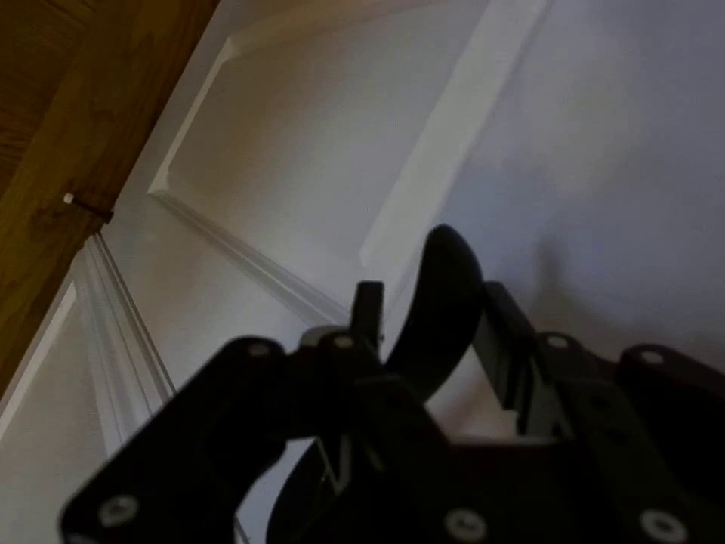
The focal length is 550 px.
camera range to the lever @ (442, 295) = 167 millimetres
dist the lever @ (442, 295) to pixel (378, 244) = 136 millimetres
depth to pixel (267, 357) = 116 millimetres
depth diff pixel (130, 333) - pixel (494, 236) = 300 millimetres
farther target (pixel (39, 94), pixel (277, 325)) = pixel (39, 94)
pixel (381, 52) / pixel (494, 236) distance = 211 millimetres
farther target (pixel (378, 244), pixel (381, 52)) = pixel (381, 52)
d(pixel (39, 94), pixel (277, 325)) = 785 millimetres
